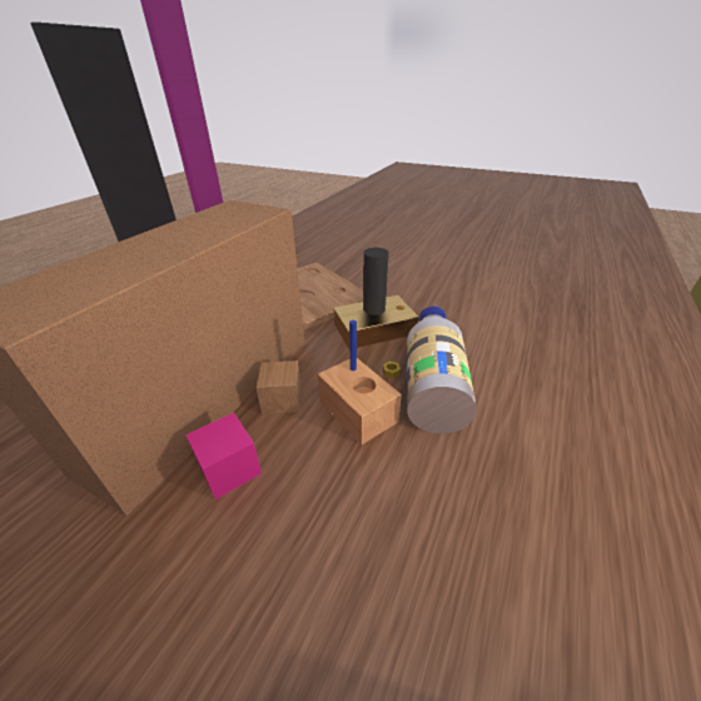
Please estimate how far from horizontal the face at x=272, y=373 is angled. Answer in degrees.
0
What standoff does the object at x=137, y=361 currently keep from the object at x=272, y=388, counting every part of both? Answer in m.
0.007
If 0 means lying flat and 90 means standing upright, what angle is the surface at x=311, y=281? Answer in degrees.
5
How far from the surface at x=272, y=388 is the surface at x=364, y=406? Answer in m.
0.083
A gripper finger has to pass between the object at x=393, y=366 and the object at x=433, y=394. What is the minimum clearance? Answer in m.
0.010
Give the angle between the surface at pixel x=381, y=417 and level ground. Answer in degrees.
90
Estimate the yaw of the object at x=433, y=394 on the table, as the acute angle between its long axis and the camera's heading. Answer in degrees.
7
